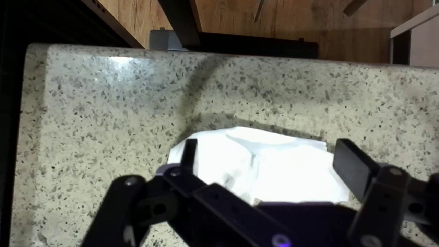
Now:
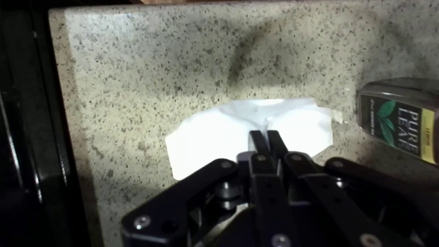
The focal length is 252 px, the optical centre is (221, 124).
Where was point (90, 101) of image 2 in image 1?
[53, 166]
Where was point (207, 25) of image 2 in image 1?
[230, 82]
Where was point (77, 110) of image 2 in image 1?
[32, 177]
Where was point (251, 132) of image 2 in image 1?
moved
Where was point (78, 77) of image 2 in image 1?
[45, 131]
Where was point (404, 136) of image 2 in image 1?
out of view
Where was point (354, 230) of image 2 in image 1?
on the gripper
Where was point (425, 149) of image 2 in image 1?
out of view
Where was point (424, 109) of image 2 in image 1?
out of view
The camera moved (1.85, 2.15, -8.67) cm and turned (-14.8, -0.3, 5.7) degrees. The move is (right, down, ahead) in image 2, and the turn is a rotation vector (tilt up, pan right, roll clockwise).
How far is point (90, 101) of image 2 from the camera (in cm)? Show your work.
Same point in image 1: (53, 166)
Lens distortion: small
Without the rotation = (53, 166) rotated by (14.8, 0.3, -5.7) degrees = (59, 117)
Parallax in x = 59 - 90 = -31 px
Pixels from centre = 59 - 221 = -162 px
Depth = (focal length × move right - pixels from centre × move ahead) / parallax = (252 × 1.85 - (-162) × (-8.67)) / (-31) = (466.2 - 1404.54) / (-31) = -938.34 / (-31) = 30.3 cm
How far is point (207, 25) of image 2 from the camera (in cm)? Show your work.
Same point in image 1: (230, 82)
Lens distortion: small
Without the rotation = (230, 82) rotated by (14.8, 0.3, -5.7) degrees = (224, 10)
Parallax in x = 224 - 207 = 17 px
Pixels from centre = 224 - 221 = 3 px
Depth = (focal length × move right - pixels from centre × move ahead) / parallax = (252 × 1.85 - 3 × (-8.67)) / 17 = (466.2 - (-26.01)) / 17 = 492.21 / 17 = 29.0 cm
